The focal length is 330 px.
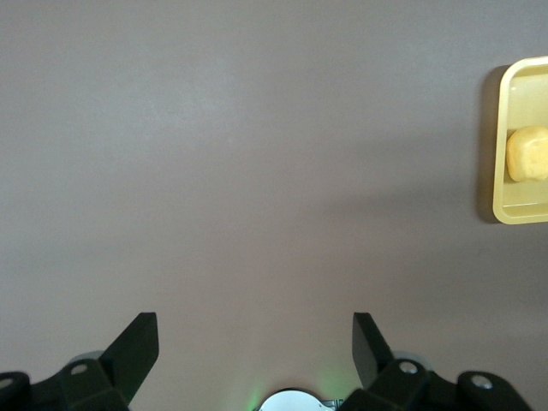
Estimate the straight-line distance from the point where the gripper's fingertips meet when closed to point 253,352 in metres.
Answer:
0.56

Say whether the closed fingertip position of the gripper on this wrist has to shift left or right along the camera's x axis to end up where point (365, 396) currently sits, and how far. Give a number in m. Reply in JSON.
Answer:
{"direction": "right", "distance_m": 0.033}

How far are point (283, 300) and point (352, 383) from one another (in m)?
0.23

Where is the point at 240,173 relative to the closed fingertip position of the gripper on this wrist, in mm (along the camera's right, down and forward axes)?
(-54, -125, 420)

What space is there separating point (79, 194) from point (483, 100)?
2.363 feet

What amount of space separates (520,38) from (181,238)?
64.8 centimetres

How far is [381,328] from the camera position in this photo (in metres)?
0.64

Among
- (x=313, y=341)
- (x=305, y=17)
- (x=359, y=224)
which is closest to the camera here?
(x=305, y=17)

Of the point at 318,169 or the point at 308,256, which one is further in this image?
the point at 308,256

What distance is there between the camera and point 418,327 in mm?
638

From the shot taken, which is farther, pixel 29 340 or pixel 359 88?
pixel 29 340

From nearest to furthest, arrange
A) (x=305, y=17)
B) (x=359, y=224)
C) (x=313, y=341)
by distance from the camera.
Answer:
(x=305, y=17) < (x=359, y=224) < (x=313, y=341)

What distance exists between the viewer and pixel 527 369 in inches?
25.47

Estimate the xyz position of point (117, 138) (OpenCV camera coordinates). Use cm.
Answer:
(-27.9, -12.4, 57.9)

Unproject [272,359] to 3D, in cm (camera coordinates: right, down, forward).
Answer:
(-0.8, 30.5, 67.2)

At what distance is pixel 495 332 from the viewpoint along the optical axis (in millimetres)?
632

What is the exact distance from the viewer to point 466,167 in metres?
0.56

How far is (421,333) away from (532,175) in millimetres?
341

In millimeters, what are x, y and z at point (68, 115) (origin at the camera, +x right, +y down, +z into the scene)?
(-362, -164, 573)

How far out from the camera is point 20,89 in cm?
56.6

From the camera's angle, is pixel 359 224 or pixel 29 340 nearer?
pixel 359 224

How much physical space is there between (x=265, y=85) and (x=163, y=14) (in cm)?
19.7

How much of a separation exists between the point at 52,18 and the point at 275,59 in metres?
0.37

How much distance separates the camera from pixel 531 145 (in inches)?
20.18

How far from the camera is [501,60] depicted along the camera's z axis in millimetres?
520

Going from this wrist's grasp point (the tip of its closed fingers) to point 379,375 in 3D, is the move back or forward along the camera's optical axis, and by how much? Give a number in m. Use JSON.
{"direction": "back", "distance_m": 0.058}

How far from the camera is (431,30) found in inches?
20.25
